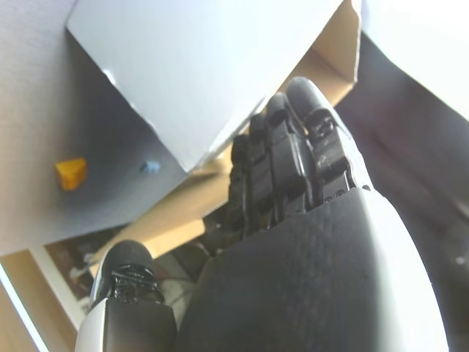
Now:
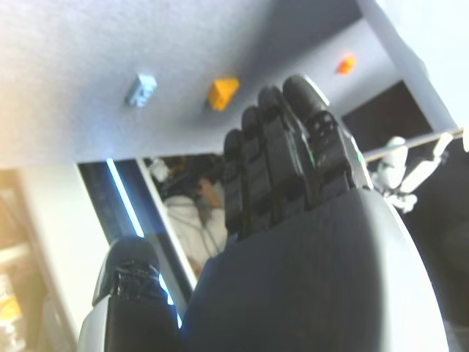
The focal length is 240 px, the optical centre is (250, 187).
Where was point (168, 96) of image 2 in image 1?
[4, 188]
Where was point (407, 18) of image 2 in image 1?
[133, 93]
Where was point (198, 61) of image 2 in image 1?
[20, 152]
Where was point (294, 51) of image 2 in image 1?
[136, 124]
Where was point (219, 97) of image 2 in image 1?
[63, 178]
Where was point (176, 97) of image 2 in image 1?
[16, 188]
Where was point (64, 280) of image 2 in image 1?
out of view
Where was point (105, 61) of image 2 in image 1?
out of view
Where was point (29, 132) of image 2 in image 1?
out of view
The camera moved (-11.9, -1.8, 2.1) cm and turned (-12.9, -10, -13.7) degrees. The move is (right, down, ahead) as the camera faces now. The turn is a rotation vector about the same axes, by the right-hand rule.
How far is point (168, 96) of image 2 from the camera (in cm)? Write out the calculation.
Same point in image 1: (4, 188)
Lens distortion: too large to triangulate
Estimated depth ≈ 27.0 cm
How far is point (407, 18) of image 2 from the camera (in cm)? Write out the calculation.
Same point in image 1: (133, 93)
Lens distortion: small
With the camera's turn undone = (133, 93) rotated by (12.9, 10, 13.7) degrees = (202, 9)
Disparity in x = 202 − 407 = -205 px
Pixels from centre = 202 − 250 = -48 px
Depth = (focal length × move right − pixels from centre × move ahead) / disparity = (240 × (-11.9) − (-48) × 2.1) / (-205) = (-2856 − (-100.8)) / (-205) = -2755.2 / (-205) = 13.4 cm
